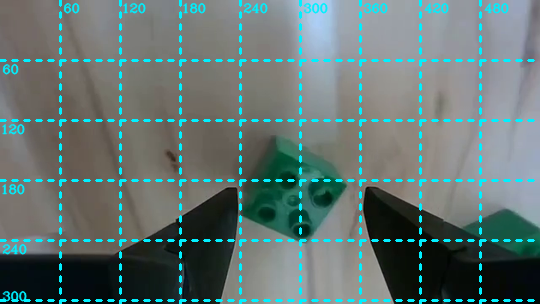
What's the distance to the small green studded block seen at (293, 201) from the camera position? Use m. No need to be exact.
0.11 m.
